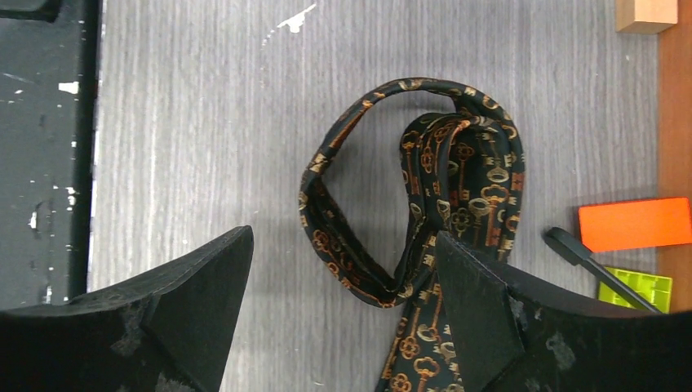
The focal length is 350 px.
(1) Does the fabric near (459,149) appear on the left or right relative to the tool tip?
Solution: Right
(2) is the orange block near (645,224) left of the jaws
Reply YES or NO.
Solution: NO
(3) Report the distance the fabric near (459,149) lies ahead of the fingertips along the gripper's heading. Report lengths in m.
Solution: Approximately 0.051 metres
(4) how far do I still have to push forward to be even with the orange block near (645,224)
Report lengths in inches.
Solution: Approximately 0.9 inches
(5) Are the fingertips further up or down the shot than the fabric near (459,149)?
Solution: Down
